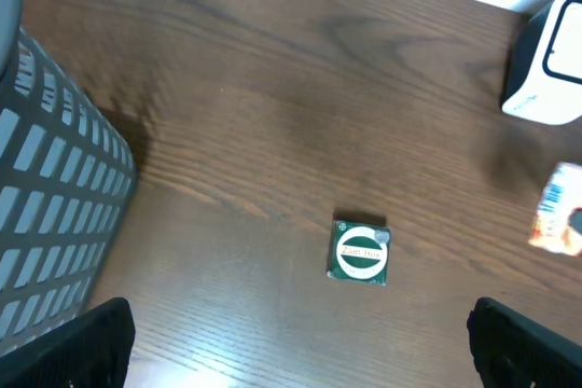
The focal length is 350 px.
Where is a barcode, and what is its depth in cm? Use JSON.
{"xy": [555, 190], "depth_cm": 29.3}
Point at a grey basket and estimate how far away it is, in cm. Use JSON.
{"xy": [44, 174], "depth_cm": 21.1}
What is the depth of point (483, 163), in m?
0.436
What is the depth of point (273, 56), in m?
0.440
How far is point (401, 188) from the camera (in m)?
0.425
